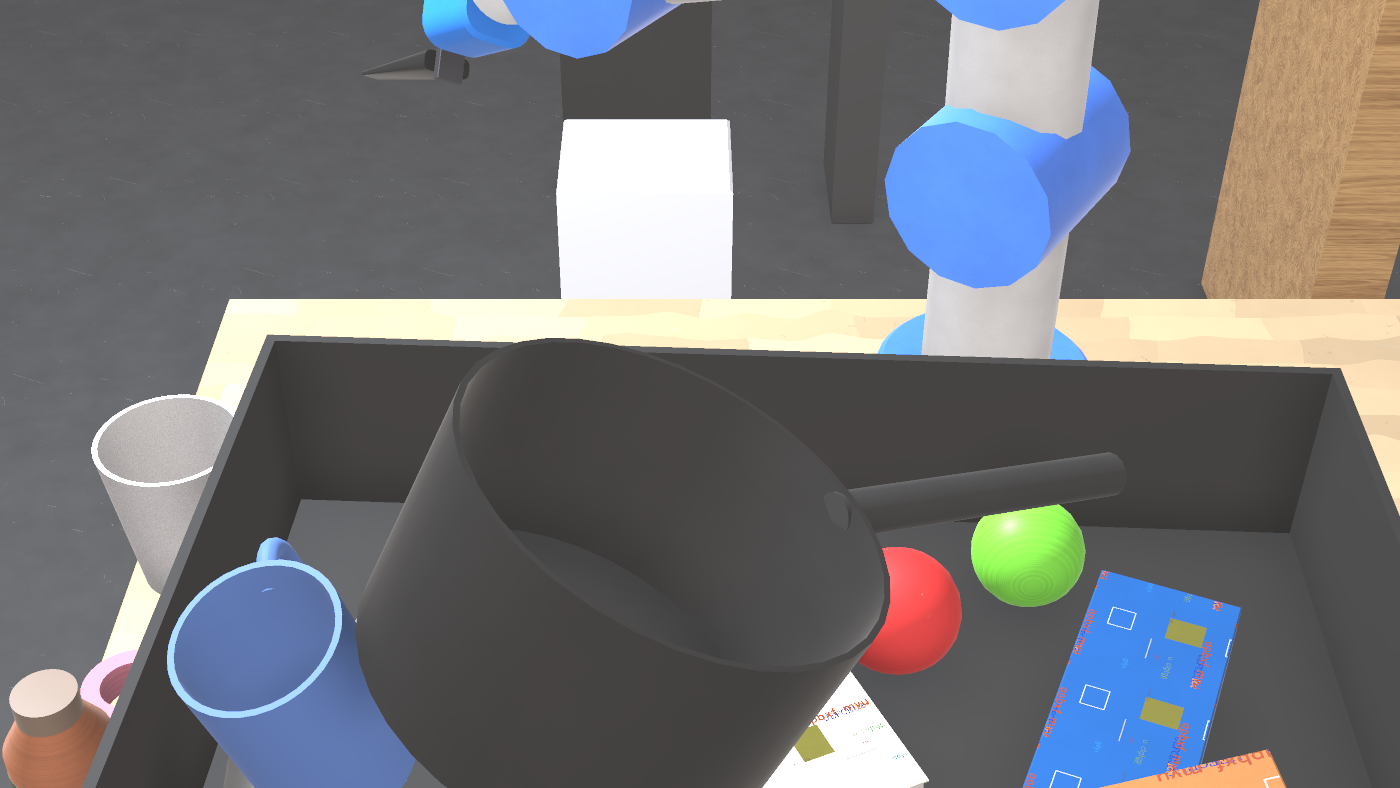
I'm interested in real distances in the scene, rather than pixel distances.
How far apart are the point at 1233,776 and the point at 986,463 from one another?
0.329m

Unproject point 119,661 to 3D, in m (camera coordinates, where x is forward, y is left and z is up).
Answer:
(0.957, 0.307, -0.141)

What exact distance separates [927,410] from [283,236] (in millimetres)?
1894

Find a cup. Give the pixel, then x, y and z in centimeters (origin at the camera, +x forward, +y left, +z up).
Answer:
(159, 456), at (103.2, 30.8, -3.6)

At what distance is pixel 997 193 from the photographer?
1007mm

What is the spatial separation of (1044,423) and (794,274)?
165.3cm

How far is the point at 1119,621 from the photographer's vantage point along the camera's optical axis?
2.985ft

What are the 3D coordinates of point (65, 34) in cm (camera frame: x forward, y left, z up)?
(328.4, 115.1, 65.2)

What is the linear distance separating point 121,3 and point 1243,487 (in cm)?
283.7

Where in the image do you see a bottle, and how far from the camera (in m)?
(51,732), 0.819 m

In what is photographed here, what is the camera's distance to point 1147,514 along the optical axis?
1.065m

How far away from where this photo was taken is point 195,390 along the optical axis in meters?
2.434

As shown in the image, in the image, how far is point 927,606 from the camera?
93.4 cm

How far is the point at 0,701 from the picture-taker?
1982 millimetres

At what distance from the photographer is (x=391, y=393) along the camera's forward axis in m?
1.036

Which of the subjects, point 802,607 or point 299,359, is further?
point 299,359

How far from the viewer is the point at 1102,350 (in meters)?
1.220

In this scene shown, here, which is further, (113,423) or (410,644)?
(113,423)
